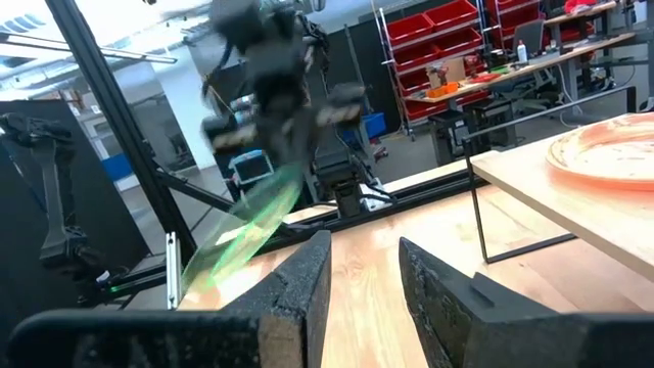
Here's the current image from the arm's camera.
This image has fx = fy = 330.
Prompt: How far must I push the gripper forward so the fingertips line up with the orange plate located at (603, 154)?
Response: 20.4 cm.

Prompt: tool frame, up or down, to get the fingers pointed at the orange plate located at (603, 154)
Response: Down.

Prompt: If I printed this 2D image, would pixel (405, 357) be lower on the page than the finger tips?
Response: Yes.

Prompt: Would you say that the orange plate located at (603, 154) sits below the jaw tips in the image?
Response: No.

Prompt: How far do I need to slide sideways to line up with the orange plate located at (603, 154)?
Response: Right 24.7 cm.

